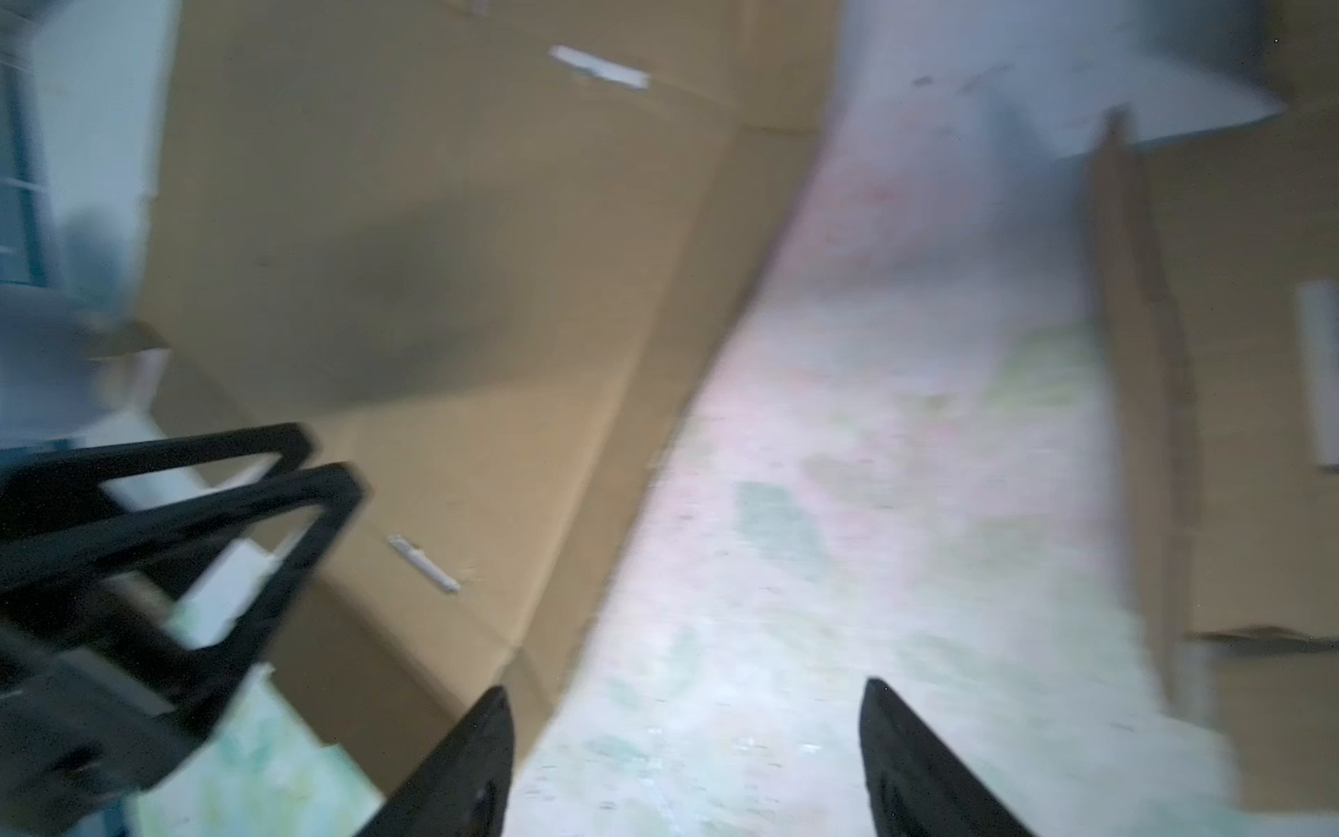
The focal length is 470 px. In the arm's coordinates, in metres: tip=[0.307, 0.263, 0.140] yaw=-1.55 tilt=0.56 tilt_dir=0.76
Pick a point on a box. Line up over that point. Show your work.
Box: at (471, 207)
Where the gripper would land: (786, 540)
Error right in the picture ~ -0.171 m
Error up in the picture ~ 0.158 m
Picture right, in the arm's axes = (cos(yaw), sin(yaw)) = (cos(-1.55), sin(-1.55)) = (0.021, -1.000)
Picture up, in the arm's axes = (-sin(yaw), cos(yaw)) = (1.000, 0.021)
Move = error right * picture right + error up * picture up = -0.171 * (0.021, -1.000) + 0.158 * (1.000, 0.021) = (0.154, 0.174) m
New position = tip + move = (0.307, 0.263) + (0.154, 0.174) = (0.461, 0.437) m
Length of the move = sqrt(0.154**2 + 0.174**2) = 0.232 m
Lined up before the move (within 0.02 m)? 0.232 >= 0.02, so no
